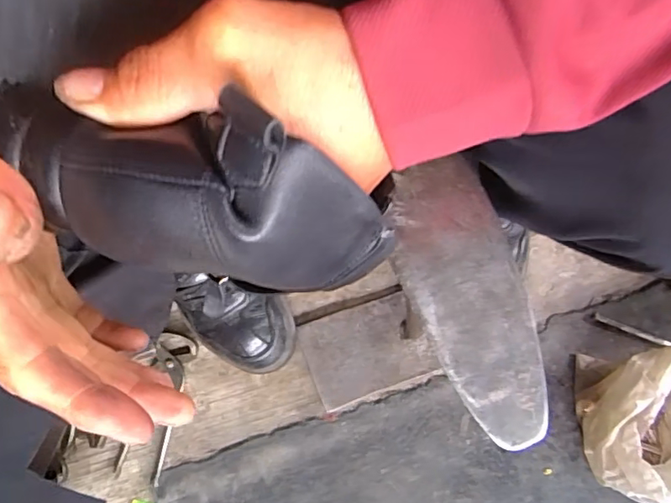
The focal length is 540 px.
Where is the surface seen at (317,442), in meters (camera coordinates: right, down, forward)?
(-0.018, 0.203, 0.560)

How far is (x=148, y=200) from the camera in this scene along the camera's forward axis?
0.180m

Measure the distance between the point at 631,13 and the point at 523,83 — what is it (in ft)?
0.120

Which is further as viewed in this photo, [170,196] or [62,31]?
[62,31]

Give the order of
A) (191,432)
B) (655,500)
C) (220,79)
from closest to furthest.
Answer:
(220,79), (655,500), (191,432)

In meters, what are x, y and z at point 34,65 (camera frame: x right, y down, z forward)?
(-0.110, -0.067, 0.221)

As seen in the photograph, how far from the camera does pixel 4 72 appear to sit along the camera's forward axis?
21.2cm

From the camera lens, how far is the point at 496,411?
244 millimetres

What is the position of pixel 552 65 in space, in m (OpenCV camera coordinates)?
(0.069, -0.058, 0.176)

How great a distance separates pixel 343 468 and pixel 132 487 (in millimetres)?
225

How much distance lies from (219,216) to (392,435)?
0.448 metres

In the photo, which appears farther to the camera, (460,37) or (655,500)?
(655,500)

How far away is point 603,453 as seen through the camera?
0.469 m

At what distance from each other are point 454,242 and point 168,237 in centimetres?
13.3

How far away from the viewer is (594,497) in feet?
1.704

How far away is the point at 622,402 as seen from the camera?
1.622 ft

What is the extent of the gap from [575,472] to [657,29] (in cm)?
49.1

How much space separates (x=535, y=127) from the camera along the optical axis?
197 mm

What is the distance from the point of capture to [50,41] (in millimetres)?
225

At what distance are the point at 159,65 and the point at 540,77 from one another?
11.9 cm

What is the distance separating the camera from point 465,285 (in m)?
0.253

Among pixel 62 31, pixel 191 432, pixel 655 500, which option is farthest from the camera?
pixel 191 432

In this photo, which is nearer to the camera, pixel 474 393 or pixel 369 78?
pixel 369 78
